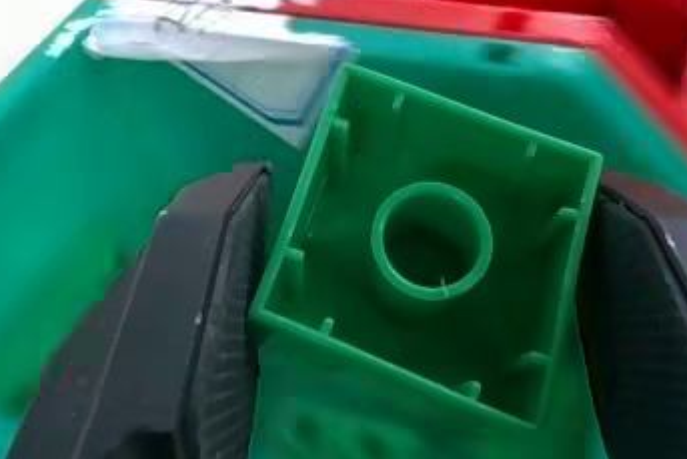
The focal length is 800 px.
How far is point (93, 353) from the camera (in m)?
0.064
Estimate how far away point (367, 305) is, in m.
0.093
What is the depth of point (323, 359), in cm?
8.3
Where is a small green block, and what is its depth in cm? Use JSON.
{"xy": [425, 265], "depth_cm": 9.6}
